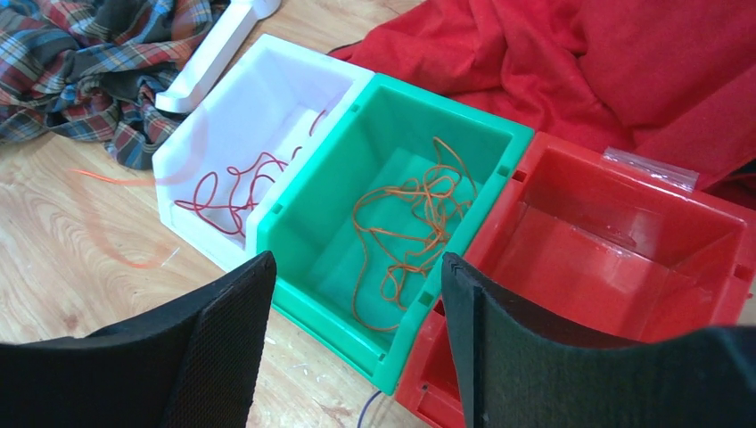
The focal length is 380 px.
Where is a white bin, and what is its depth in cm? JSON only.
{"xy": [287, 84], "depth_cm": 35.9}
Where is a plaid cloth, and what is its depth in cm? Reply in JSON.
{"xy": [95, 53], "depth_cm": 39.8}
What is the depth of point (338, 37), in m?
0.422
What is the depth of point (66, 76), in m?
0.396
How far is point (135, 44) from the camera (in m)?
0.407
